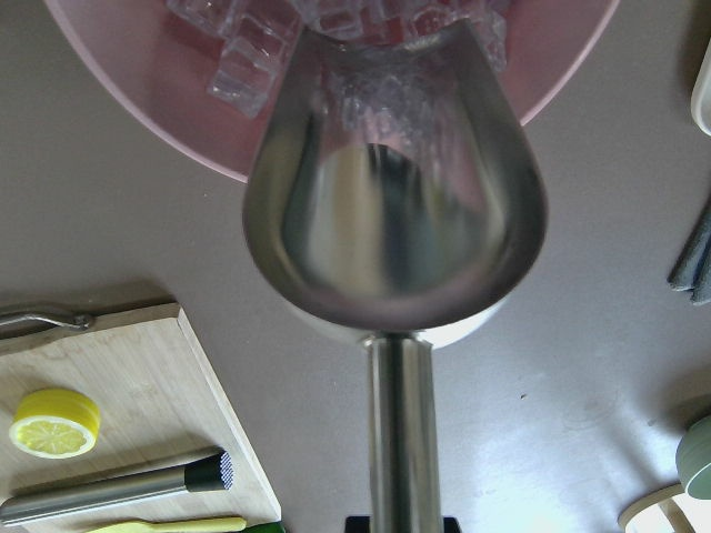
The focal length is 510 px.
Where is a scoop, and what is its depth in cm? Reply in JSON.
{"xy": [396, 204], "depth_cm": 12.4}
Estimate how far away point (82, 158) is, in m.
0.291
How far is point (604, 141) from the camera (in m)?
0.332
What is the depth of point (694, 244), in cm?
39.7
